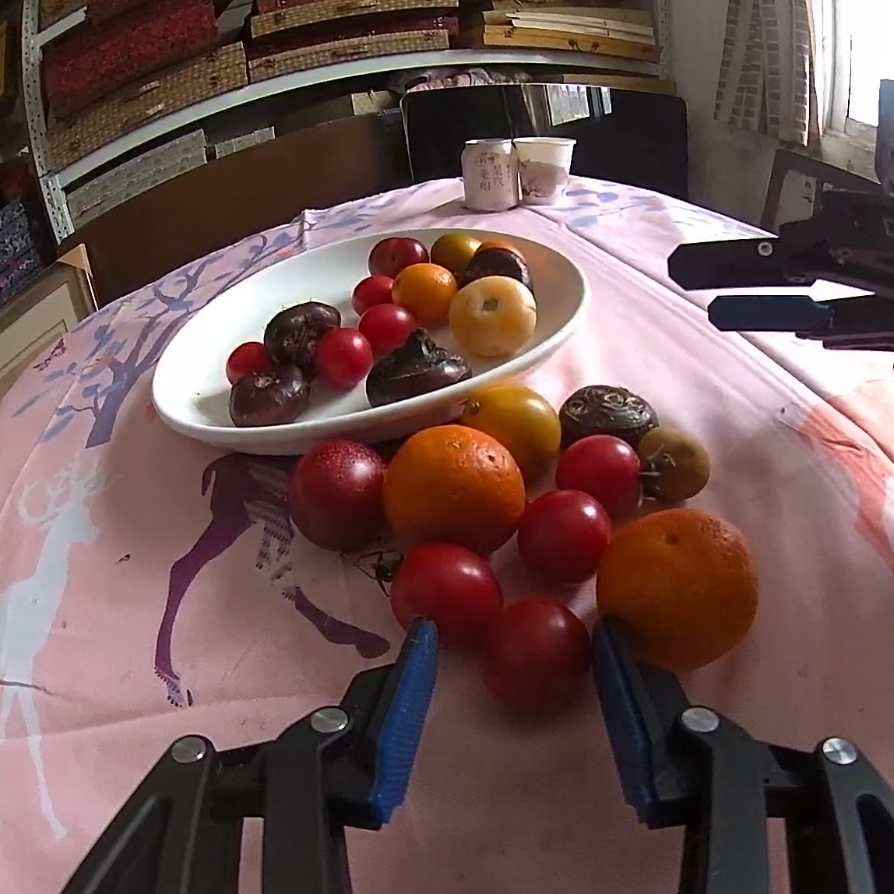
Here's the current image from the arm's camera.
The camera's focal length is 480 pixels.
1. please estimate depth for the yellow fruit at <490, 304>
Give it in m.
about 0.216 m
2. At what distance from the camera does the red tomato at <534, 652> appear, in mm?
about 114 mm
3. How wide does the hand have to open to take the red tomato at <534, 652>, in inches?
about 1.1 in
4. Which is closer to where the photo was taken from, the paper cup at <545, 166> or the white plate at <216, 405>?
the white plate
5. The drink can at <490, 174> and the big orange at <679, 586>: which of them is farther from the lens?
the drink can
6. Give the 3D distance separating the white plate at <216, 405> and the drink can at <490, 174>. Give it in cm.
about 41.6 cm
